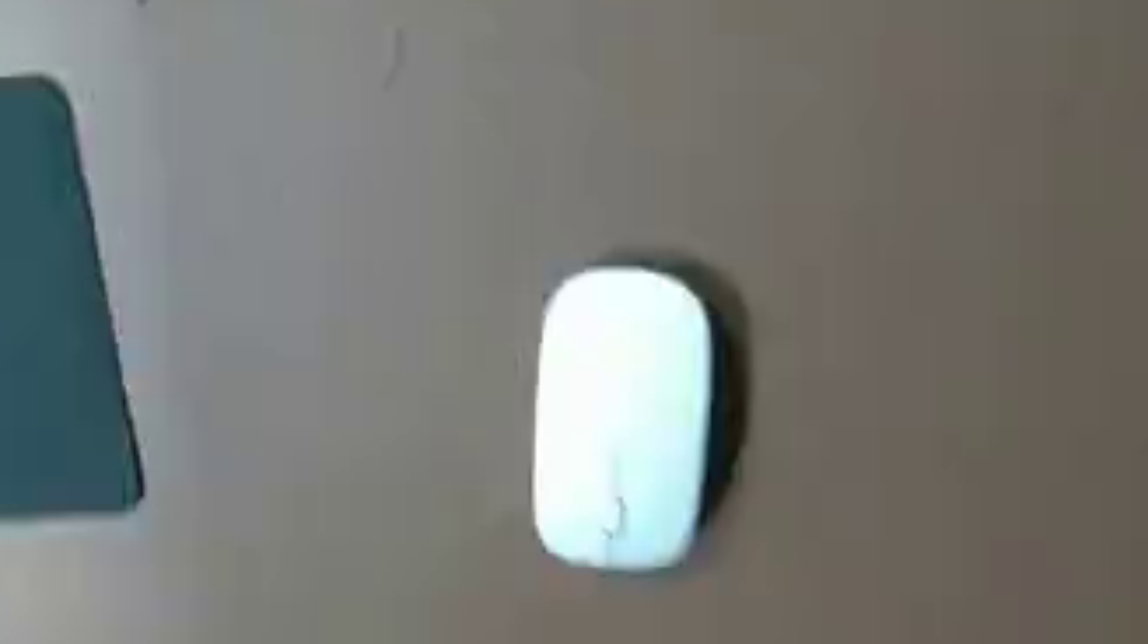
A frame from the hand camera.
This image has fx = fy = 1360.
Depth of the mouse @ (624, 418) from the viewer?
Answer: 18.0 in
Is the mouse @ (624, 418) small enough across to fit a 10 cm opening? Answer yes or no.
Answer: yes
